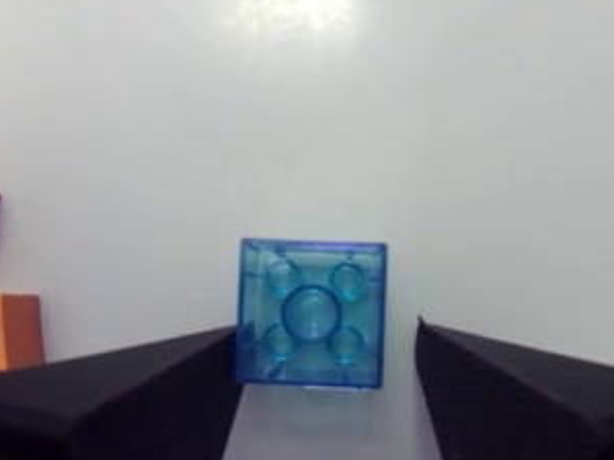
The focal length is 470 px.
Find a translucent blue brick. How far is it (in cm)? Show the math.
Location: (313, 286)
Edge pixels: (239, 309), (383, 316)
Size in pixels = √((383 - 239)² + (316 - 309)²) = 144 px
Real size ≈ 3.2 cm
Distance from the camera = focal length · real size / size in pixels = 470 · 3.2 / 144 = 10.4 cm
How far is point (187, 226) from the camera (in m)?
0.122
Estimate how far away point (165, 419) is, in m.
0.062
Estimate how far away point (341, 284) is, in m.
0.100
